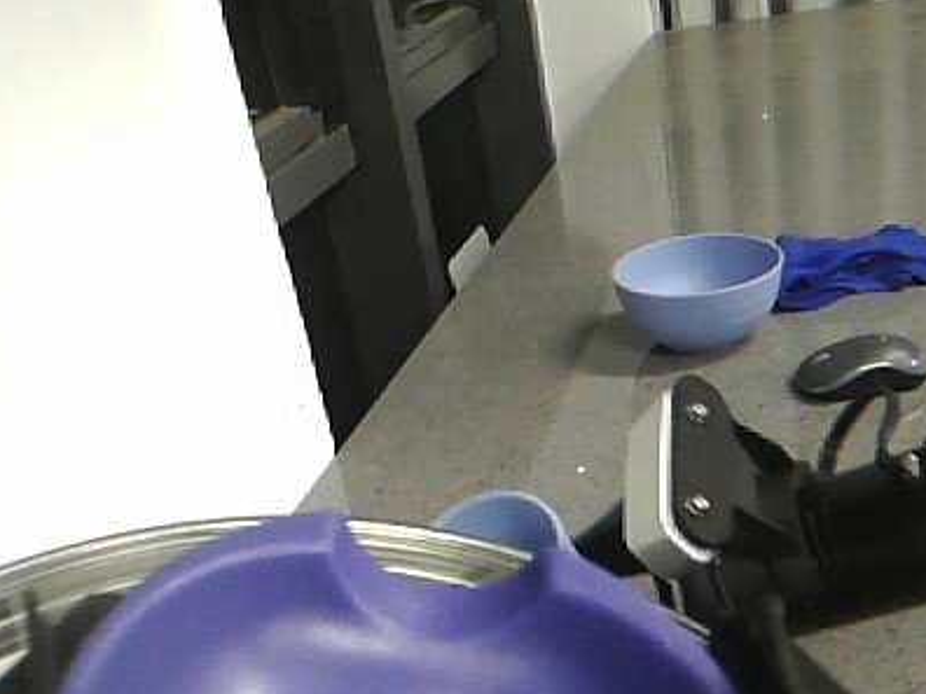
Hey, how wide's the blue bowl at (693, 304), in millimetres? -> 130 millimeters
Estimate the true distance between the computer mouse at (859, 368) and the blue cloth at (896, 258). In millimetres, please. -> 225 millimeters
